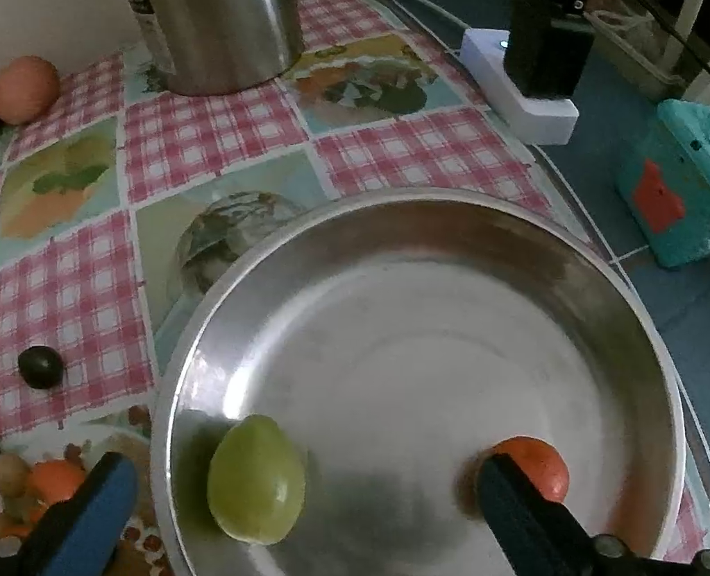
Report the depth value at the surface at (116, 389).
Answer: Approximately 187 mm
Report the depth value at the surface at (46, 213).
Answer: Approximately 241 mm
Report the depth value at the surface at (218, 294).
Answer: Approximately 175 mm
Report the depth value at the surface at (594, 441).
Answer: Approximately 173 mm
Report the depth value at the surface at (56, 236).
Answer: Approximately 232 mm
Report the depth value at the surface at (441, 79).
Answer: Approximately 295 mm
